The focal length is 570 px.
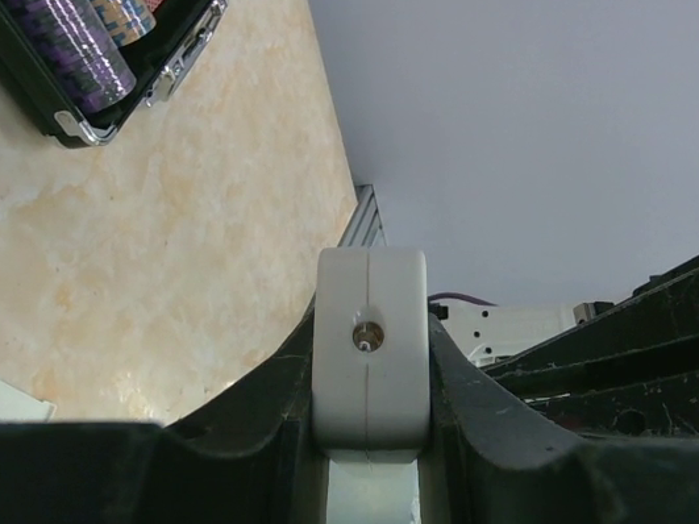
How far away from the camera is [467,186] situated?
0.85 metres

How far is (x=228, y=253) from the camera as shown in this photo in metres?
0.48

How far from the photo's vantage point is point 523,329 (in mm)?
548

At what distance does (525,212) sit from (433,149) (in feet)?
0.56

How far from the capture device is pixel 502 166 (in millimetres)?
824

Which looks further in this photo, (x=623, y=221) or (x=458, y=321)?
(x=623, y=221)

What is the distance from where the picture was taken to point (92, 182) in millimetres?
341

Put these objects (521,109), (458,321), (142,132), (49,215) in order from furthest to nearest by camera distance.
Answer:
1. (521,109)
2. (458,321)
3. (142,132)
4. (49,215)

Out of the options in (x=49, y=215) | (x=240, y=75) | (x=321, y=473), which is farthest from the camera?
(x=240, y=75)

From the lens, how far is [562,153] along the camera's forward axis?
0.79 meters

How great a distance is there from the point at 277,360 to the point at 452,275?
865 mm

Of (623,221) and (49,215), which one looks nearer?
(49,215)

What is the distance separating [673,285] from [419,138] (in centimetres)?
67.9

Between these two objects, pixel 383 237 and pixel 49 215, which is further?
pixel 383 237

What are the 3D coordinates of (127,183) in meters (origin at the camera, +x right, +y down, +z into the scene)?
(-0.142, -0.050, 0.369)

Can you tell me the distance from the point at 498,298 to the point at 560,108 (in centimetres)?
33.6

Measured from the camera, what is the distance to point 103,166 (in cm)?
34.9

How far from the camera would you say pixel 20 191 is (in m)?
0.29

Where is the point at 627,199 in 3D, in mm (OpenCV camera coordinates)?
(403, -91, 805)

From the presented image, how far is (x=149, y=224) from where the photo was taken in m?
0.39

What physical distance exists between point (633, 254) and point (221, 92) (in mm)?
668

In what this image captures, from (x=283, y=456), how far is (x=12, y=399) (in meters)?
0.26

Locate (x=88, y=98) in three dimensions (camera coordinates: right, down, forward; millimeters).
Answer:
(-132, -84, 292)
